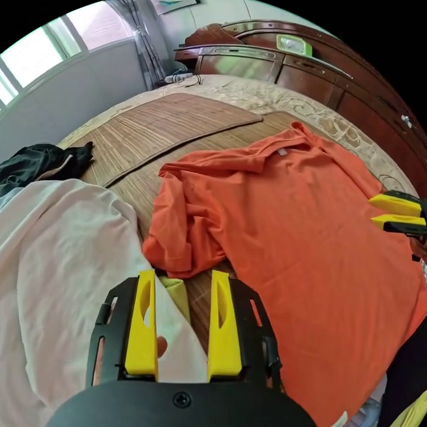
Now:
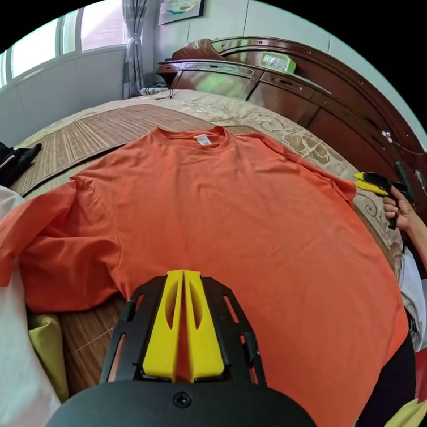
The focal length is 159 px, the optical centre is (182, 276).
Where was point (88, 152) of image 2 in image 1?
[154, 148]
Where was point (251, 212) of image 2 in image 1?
[302, 201]
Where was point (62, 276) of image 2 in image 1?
[185, 250]
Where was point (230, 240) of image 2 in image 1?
[290, 223]
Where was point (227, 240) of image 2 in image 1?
[288, 223]
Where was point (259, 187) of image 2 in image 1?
[306, 179]
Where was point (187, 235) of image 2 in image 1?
[262, 220]
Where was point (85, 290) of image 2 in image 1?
[202, 259]
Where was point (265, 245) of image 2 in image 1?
[314, 226]
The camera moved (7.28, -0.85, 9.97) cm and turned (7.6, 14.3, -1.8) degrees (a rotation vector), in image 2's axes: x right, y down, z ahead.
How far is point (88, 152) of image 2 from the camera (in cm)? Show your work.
In image 1: (154, 148)
Lens distortion: too large to triangulate
Depth ≈ 28.5 cm
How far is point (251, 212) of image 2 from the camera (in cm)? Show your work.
In image 1: (302, 201)
Lens distortion: too large to triangulate
Depth ≈ 23.2 cm
